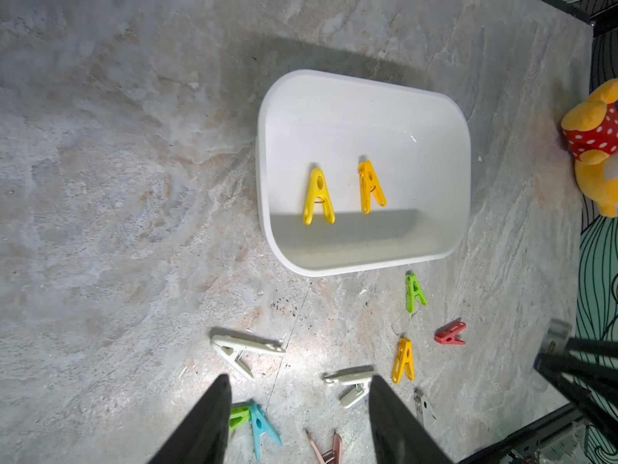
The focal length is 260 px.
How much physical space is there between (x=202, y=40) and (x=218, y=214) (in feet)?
0.505

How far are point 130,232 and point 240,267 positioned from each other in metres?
0.102

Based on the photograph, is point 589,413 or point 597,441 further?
point 597,441

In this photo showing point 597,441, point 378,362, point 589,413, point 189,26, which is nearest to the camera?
point 589,413

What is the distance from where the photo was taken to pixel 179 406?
24.6 cm

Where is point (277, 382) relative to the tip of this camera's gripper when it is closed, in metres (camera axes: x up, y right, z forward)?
(-0.107, -0.033, 0.194)

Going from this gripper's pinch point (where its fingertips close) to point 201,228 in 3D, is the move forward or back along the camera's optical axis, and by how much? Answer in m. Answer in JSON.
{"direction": "forward", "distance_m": 0.155}

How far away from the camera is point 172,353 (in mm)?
242

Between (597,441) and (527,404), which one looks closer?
(527,404)

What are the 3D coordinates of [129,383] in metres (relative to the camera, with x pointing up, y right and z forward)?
(-0.130, -0.164, 0.228)

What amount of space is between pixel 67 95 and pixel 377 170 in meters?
0.309

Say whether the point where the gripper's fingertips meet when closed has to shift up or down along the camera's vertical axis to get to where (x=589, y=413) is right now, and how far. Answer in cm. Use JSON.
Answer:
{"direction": "down", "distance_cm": 6.7}

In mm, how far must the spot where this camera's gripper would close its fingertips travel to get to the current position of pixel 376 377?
29

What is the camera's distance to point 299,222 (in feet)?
0.950

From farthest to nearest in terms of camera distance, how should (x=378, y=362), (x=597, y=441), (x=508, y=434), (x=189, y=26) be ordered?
(x=597, y=441), (x=508, y=434), (x=378, y=362), (x=189, y=26)

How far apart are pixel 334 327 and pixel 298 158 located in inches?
7.53

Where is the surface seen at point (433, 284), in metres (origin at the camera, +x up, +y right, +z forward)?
(-0.072, 0.179, 0.380)

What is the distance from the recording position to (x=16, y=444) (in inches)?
7.75

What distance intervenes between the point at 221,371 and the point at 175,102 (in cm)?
25.0

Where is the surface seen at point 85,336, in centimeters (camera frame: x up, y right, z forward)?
(-8.4, -19.2, 21.4)

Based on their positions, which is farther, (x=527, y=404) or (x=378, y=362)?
(x=527, y=404)

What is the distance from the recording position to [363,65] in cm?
31.9

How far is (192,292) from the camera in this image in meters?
0.248

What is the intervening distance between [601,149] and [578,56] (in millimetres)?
188

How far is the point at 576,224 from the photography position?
536 millimetres

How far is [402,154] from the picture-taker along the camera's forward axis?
1.128ft

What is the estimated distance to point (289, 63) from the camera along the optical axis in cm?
28.1
